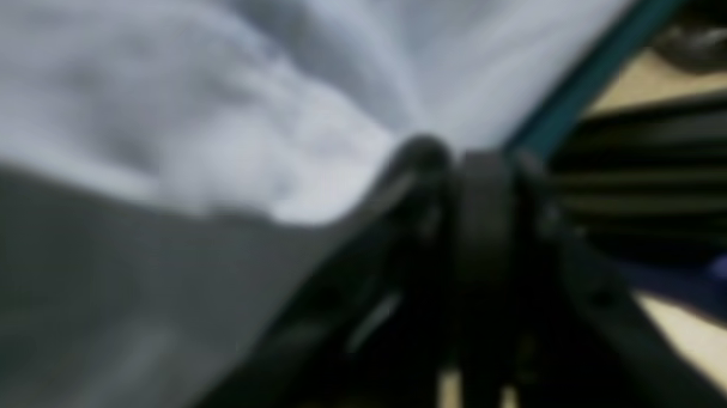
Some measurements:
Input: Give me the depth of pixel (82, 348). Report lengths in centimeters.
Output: about 16.0 cm
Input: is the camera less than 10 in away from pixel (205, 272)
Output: yes
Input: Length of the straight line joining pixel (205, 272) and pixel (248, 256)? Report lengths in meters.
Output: about 0.011 m
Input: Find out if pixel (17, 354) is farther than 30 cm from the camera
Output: no
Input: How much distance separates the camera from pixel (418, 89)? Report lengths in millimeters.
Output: about 179 mm
